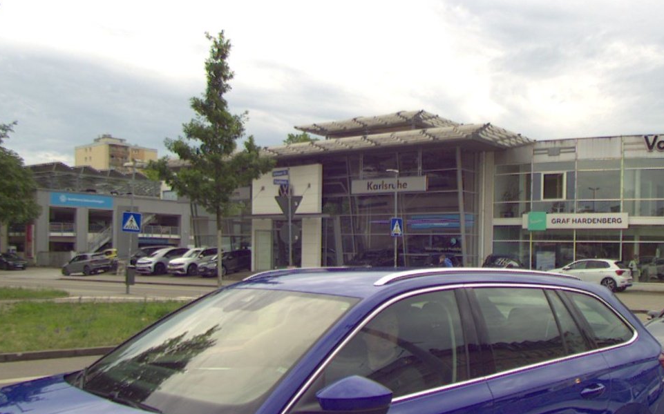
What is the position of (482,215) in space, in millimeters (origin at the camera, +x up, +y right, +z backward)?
(-467, 8161, -36944)

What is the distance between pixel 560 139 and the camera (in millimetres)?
34882

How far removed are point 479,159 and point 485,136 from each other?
12.8ft

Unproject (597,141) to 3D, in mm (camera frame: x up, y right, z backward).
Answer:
(3054, 13112, -34042)

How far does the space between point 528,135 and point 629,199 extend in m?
5.78

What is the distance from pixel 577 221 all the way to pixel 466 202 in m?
6.15

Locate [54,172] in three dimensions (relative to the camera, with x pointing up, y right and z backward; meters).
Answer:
(3.32, -27.77, -69.32)

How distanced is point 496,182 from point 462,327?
111 feet

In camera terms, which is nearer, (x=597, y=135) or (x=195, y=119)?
(x=195, y=119)

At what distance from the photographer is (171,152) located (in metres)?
16.8

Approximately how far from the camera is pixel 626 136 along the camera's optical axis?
110 ft

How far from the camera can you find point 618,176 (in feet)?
121

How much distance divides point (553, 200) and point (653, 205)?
16.2 feet

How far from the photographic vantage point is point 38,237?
66.2m

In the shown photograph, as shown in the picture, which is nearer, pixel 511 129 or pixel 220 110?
pixel 220 110

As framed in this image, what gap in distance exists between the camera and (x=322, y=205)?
3941cm

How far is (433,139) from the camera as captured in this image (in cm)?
3471

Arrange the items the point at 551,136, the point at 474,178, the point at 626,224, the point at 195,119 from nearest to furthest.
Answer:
the point at 195,119, the point at 626,224, the point at 551,136, the point at 474,178

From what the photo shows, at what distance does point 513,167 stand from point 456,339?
35337 mm

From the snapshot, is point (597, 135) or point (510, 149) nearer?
point (597, 135)

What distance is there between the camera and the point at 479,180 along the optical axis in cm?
3732

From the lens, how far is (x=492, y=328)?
3970 mm

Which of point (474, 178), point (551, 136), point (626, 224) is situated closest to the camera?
point (626, 224)
